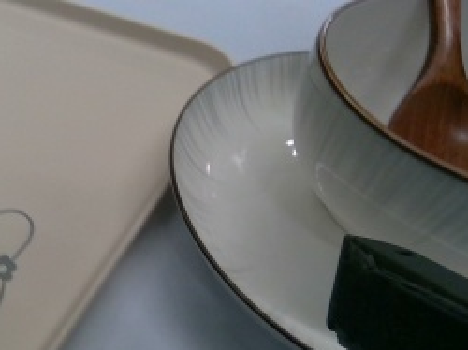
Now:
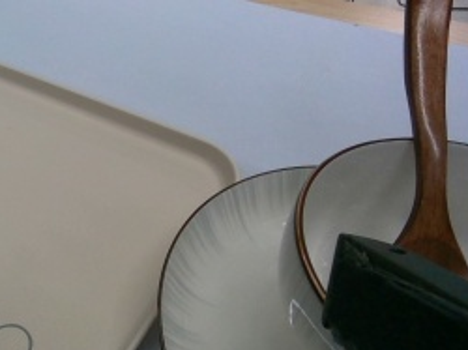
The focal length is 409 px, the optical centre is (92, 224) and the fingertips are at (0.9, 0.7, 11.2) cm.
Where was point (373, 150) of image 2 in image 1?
[380, 2]
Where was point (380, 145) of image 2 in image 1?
out of view
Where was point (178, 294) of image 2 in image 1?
[190, 170]
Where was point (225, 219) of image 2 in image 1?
[228, 103]
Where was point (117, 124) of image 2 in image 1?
[102, 30]
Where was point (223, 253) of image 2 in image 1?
[227, 138]
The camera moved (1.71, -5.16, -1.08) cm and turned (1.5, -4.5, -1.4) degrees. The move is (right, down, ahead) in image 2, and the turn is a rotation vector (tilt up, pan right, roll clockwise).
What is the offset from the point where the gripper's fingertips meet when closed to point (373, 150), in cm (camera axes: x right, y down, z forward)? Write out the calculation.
Same point in image 1: (380, 2)
Lens distortion: small
Without the rotation = (380, 2) rotated by (-1.5, 4.5, 1.4) degrees = (432, 10)
Disparity in y = 10 - 150 = -140 px
Pixels from centre = 10 - 224 = -214 px
Depth = (focal length * move down - pixels from centre * move ahead) / disparity = (409 * (-5.16) - (-214) * (-1.08)) / (-140) = (-2110.44 - 231.12) / (-140) = -2341.56 / (-140) = 16.7 cm
Right of the camera = (x - centre x) * depth / focal length = (373 - 92) * 16.7 / 409 = 11.5 cm
Down from the camera = (y - centre y) * depth / focal length = (150 - 224) * 16.7 / 409 = -3.0 cm
Offset = (right, down, depth) - fingertips = (11.5, -3.0, 16.7) - (0.9, 0.7, 11.2) = (10.6, -3.7, 5.5) cm
Is that point where the fingertips would close? no
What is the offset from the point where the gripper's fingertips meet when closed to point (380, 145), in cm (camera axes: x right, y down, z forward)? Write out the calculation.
Same point in image 1: out of view, so can't triangulate
Depth ~ 16.3 cm
Right of the camera = (x - centre x) * depth / focal length = (380 - 92) * 16.3 / 409 = 11.5 cm
Down from the camera = (y - centre y) * depth / focal length = (145 - 224) * 16.3 / 409 = -3.1 cm
Offset = (right, down, depth) - fingertips = (11.5, -3.1, 16.3) - (0.9, 0.7, 11.2) = (10.6, -3.8, 5.1) cm
Is that point where the fingertips would close? no
